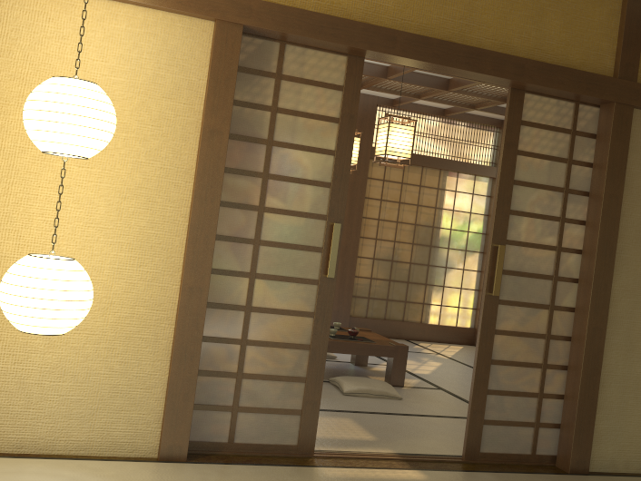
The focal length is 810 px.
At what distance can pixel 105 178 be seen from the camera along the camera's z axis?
13.0ft

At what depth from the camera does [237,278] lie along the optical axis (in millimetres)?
4313

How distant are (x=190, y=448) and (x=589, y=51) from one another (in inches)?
127

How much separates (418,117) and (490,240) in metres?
5.71

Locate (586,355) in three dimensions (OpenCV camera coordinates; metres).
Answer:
(1.59, 0.68, 4.80)

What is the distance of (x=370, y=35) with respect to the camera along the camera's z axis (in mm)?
4264

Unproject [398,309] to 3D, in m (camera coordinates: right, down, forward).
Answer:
(0.99, 0.89, 10.30)

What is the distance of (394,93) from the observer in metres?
9.18

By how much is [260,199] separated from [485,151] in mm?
6793

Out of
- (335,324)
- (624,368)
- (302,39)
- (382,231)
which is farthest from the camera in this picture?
(382,231)

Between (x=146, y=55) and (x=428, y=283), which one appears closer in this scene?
(x=146, y=55)

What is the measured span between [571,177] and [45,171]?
3.04 meters

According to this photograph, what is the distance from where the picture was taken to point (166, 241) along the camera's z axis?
4060 millimetres

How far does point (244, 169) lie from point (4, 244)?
49.2 inches

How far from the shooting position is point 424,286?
1040 cm

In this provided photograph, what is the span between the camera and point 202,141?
4.04 meters

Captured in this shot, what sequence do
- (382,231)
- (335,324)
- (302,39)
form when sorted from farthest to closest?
(382,231) → (335,324) → (302,39)

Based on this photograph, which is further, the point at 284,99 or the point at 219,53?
the point at 284,99

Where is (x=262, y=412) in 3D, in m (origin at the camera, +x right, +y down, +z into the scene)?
(-0.31, 0.93, 4.39)

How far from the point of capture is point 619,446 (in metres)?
4.96

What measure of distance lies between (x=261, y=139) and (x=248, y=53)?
457mm

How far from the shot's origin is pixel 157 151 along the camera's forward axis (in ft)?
13.2
